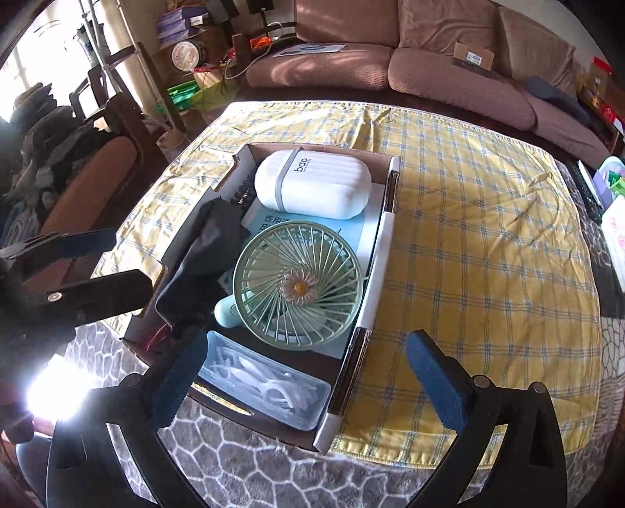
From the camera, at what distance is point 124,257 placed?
0.28 metres

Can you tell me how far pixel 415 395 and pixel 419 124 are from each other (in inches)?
16.38

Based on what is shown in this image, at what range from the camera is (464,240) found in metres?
0.22

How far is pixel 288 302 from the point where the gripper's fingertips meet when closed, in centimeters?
2.3

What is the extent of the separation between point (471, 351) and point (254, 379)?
18.2cm

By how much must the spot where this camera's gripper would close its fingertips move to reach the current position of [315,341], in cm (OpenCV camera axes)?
(0.4, 1.6, 2.0)

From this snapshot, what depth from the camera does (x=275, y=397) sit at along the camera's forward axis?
12.3cm

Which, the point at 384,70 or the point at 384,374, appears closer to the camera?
the point at 384,374

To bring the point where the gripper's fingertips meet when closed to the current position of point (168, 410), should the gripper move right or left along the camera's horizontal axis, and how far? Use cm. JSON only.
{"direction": "left", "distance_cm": 5.0}

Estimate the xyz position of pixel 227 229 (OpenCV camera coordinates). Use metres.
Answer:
(-0.072, -0.027, 0.210)

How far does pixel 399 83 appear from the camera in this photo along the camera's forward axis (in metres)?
0.66

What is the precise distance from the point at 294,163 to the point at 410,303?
0.17 metres

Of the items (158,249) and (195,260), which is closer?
(195,260)

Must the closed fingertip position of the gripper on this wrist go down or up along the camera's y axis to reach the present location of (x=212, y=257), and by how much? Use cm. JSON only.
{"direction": "up", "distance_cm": 3.8}

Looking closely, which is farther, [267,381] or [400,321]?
[400,321]

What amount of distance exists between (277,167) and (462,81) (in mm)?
882

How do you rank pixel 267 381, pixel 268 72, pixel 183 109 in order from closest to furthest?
pixel 267 381 → pixel 268 72 → pixel 183 109

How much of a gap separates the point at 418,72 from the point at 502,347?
917 mm

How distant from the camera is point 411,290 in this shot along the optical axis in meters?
0.20

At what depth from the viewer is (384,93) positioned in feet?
2.36

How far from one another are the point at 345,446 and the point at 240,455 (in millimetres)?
90

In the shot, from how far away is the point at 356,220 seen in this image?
221mm

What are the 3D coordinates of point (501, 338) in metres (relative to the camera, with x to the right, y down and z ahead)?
(0.184, 0.074, 0.163)

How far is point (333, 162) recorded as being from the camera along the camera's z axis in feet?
0.68

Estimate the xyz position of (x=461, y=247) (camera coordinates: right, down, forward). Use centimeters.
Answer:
(16.5, -1.3, 21.9)

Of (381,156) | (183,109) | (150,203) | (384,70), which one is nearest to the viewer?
(381,156)

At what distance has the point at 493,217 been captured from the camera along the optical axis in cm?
23.1
